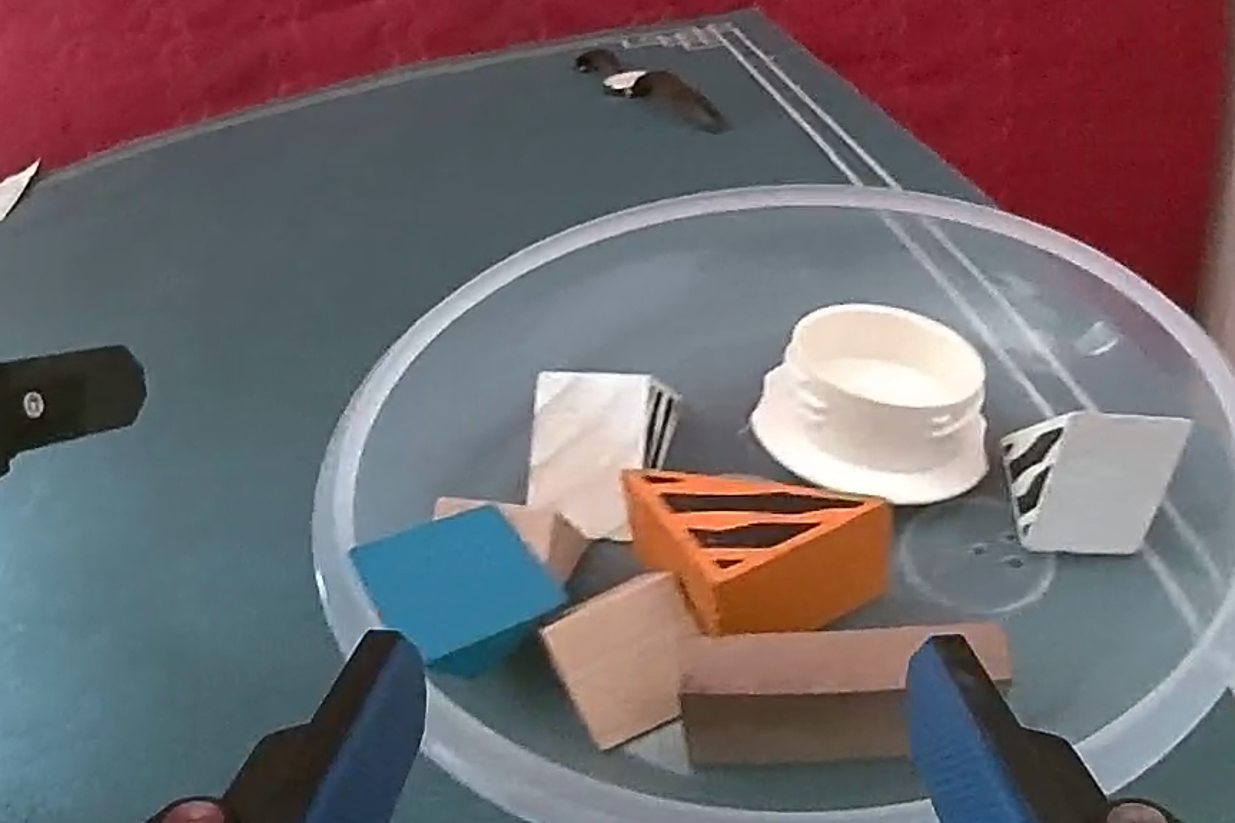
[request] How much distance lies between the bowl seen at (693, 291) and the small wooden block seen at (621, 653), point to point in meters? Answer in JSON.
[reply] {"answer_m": 0.142}
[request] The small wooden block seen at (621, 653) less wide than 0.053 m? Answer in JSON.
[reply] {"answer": true}
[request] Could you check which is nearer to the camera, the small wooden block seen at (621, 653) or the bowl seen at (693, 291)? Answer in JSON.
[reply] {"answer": "small wooden block"}
